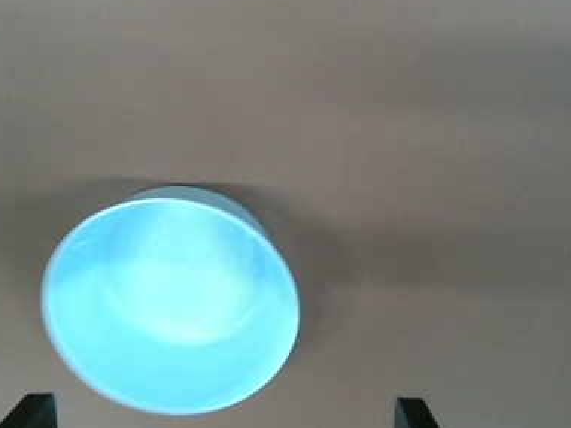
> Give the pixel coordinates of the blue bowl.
172,301
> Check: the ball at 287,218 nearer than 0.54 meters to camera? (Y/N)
I don't see a ball.
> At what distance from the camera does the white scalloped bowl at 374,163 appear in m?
I don't see the white scalloped bowl anywhere in the frame.
